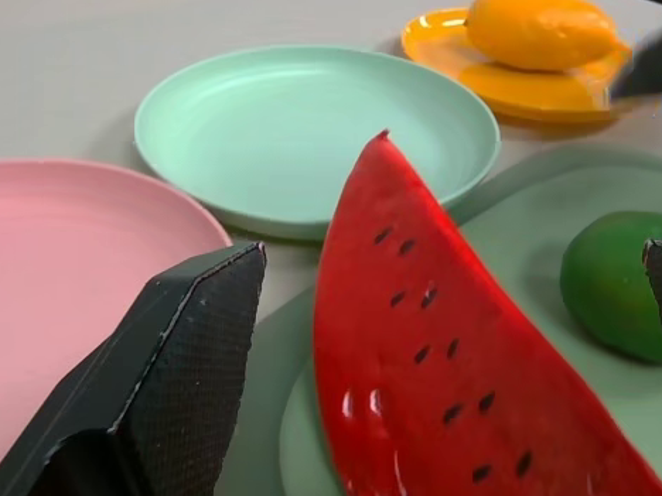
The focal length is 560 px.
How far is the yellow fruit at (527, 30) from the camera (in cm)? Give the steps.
Actual span ≈ 11.1 cm
Endpoints: (466, 30), (614, 30)
Span in pixels = 614 - 466 = 148 px
Distance = focal length · actual span / span in pixels = 560 · 11.1 / 148 = 42.0 cm
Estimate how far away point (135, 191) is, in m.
0.247
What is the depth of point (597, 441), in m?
0.092
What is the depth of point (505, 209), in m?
0.281
